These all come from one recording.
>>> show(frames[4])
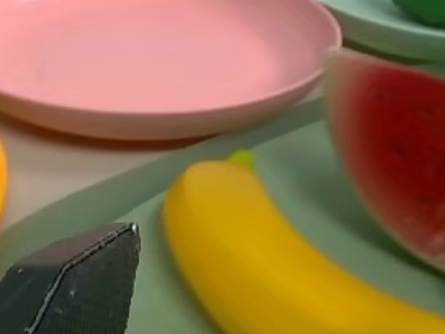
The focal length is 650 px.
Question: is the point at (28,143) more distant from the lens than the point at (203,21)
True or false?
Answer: false

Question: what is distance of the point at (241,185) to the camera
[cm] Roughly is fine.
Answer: roughly 20 centimetres

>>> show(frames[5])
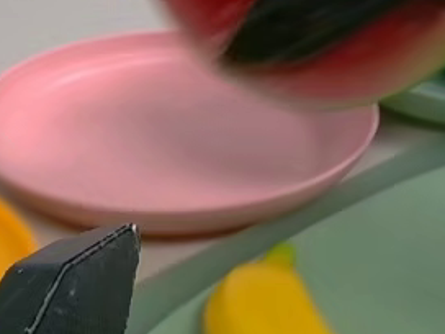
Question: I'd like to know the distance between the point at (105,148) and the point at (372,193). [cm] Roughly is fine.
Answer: roughly 14 centimetres

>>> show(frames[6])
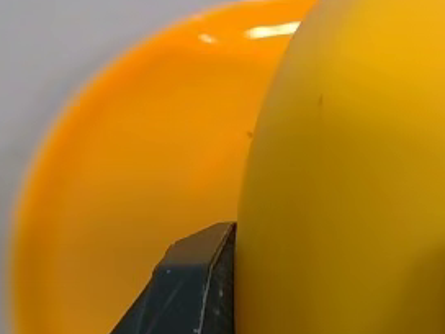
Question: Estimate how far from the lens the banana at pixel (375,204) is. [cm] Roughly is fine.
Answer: roughly 9 centimetres

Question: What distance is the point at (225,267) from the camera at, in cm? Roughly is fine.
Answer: roughly 9 centimetres

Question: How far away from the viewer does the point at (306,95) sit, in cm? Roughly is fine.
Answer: roughly 10 centimetres

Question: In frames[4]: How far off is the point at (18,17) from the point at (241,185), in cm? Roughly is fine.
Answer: roughly 22 centimetres

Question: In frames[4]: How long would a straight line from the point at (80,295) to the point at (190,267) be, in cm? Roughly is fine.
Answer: roughly 11 centimetres

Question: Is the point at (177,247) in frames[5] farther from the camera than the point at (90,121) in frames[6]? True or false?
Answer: true

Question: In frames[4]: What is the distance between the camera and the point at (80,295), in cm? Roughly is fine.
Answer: roughly 8 centimetres

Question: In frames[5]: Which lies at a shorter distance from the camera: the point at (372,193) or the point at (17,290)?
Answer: the point at (17,290)

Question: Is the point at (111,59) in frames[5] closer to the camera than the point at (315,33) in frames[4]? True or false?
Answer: false

